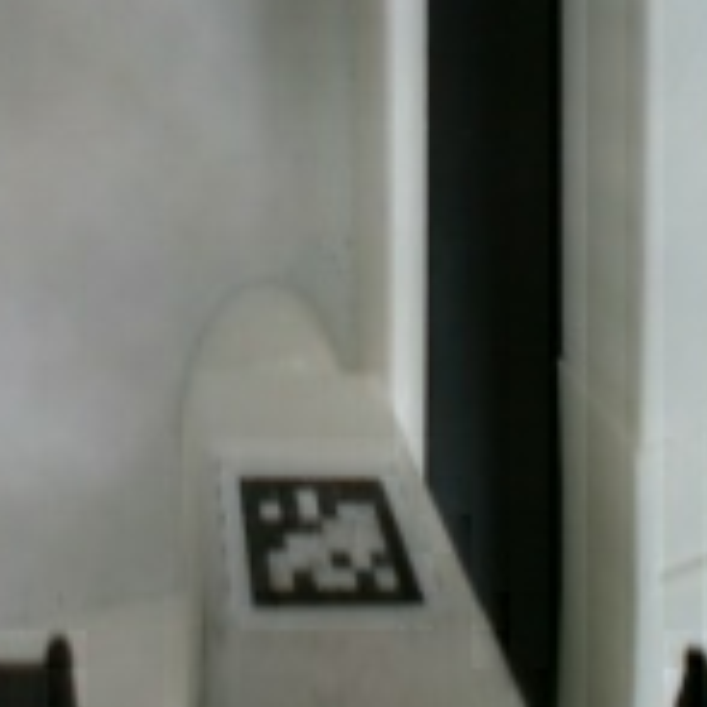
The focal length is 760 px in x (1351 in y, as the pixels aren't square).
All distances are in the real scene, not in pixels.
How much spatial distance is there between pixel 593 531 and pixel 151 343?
0.297 ft

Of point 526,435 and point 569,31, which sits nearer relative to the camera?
point 569,31

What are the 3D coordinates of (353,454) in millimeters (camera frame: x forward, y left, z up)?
(110, 0, -8)

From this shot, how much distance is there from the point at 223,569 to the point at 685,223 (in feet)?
0.286

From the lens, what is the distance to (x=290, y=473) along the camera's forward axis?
10.5cm

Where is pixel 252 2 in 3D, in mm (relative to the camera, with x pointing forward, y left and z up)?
(138, 19, 36)

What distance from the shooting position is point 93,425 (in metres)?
0.145

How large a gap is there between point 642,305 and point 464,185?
37mm

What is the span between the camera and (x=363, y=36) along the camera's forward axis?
0.138m

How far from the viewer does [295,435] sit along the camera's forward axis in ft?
0.369

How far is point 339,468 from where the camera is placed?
0.107 meters

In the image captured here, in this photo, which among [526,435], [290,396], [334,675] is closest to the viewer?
[334,675]

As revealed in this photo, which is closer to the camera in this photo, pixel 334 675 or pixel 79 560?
pixel 334 675

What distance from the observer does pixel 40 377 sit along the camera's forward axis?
0.141 m

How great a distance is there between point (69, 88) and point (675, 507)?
0.385 feet

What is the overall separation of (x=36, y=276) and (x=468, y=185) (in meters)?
0.084

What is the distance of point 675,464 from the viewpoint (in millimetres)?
140

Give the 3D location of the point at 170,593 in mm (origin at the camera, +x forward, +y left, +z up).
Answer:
(154, 37, -28)

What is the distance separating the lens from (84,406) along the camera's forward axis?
5.64 inches

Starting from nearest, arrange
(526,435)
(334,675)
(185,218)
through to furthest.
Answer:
1. (334,675)
2. (185,218)
3. (526,435)

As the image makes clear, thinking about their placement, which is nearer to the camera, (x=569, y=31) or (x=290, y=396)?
(x=290, y=396)

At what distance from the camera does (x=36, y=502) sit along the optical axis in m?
0.144

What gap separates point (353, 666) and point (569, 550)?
99 mm
